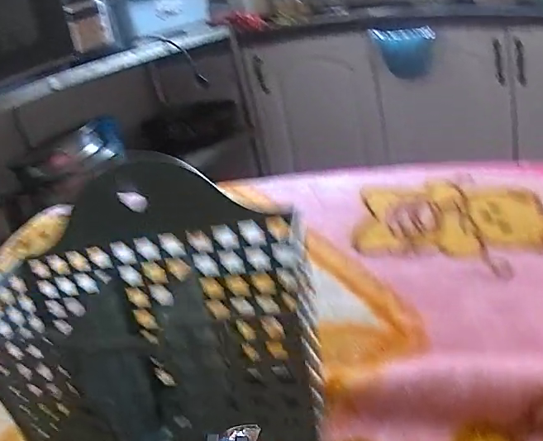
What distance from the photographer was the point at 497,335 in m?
0.312

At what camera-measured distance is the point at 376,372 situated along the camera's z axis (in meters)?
0.294

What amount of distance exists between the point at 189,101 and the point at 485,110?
1010mm

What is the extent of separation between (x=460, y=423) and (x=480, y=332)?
8.6 centimetres

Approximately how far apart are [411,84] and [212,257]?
1.320 m

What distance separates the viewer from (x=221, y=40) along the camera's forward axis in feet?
5.161

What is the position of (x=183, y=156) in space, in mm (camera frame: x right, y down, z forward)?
(-254, -192, 1472)

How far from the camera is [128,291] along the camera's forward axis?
0.917ft

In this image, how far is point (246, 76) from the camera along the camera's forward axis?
1.647m

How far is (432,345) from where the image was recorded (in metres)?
0.316

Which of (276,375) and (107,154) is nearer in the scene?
(276,375)

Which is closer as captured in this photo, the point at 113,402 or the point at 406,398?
the point at 113,402

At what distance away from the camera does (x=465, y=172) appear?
59.2 centimetres

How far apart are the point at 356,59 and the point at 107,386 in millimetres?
1419

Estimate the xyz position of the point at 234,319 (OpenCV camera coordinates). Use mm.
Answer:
(-15, 40, 201)

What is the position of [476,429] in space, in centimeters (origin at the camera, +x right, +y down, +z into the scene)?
(11.5, 10.8, 24.4)

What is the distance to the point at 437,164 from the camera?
1.514 metres

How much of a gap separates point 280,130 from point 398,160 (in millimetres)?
408

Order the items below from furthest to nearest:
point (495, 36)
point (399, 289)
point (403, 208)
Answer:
point (495, 36) > point (403, 208) > point (399, 289)

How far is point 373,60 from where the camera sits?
1.455 metres

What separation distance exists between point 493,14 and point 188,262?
51.93 inches

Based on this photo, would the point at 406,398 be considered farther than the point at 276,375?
Yes

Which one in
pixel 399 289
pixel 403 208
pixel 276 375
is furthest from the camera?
pixel 403 208
